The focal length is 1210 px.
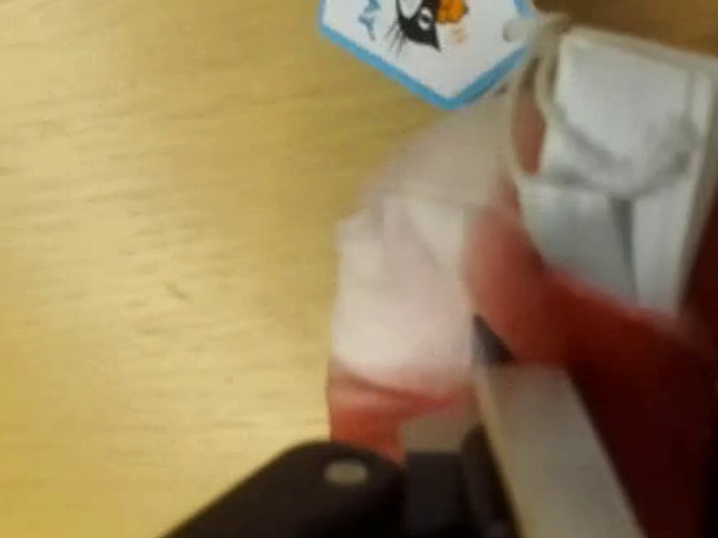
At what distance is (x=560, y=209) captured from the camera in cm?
13.7

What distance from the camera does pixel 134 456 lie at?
0.28m

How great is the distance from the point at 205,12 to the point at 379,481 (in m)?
0.13

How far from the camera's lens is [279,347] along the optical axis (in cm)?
25.0

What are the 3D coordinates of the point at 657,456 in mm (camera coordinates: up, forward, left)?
(-21, 134, -33)

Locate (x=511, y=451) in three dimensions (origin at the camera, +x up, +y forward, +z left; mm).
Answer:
(-17, 114, -14)

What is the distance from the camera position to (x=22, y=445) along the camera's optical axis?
0.29 m

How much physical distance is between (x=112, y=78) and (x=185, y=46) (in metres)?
0.02

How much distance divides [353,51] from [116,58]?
55mm

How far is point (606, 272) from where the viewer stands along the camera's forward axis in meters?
0.14

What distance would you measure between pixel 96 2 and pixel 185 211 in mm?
45

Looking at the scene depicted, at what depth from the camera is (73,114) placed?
9.68 inches

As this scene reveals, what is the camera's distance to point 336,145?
227 millimetres

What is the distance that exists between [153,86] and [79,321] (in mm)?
61

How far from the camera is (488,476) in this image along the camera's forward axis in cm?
11.6

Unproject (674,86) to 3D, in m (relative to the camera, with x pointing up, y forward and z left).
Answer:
(0.020, 0.130, -0.034)

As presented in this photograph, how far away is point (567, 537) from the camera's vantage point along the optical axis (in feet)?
0.32

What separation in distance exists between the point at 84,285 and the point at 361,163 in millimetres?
74
